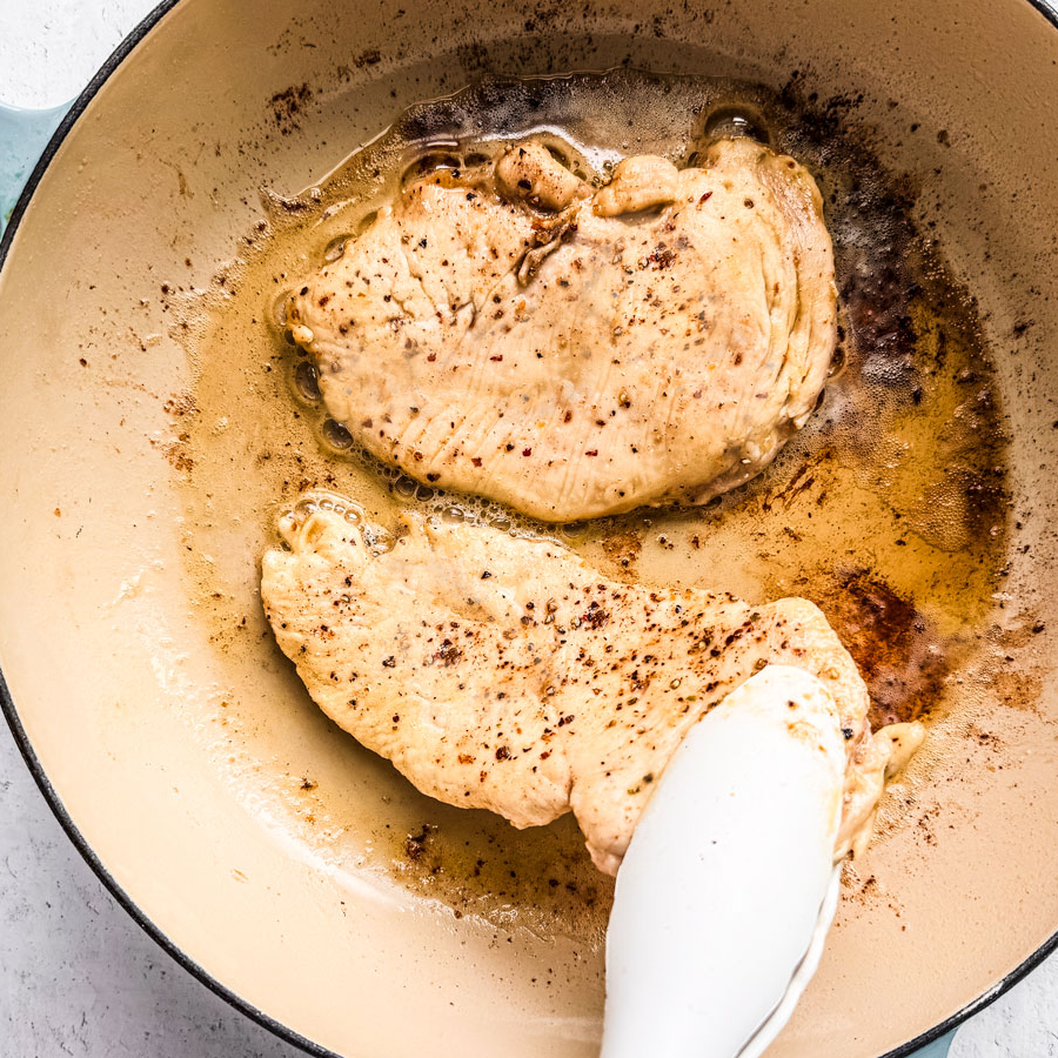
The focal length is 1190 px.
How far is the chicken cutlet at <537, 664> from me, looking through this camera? That's 27.3 cm.
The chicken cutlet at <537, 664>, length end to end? Roughly 15.0 cm.
